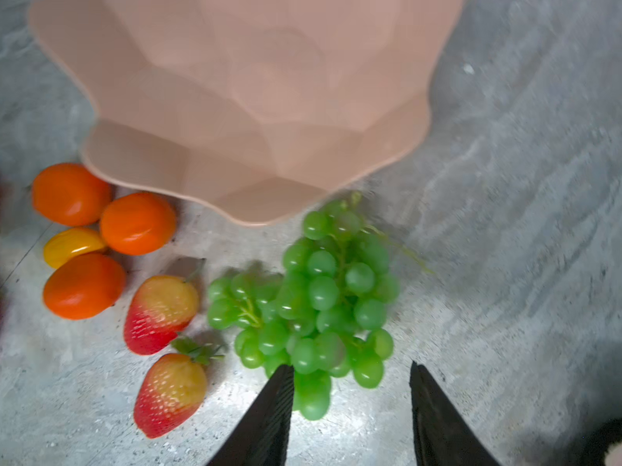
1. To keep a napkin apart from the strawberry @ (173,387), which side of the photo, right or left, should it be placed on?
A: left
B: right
B: right
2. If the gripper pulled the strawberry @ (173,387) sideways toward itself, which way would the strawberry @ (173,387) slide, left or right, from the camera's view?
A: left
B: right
B: right
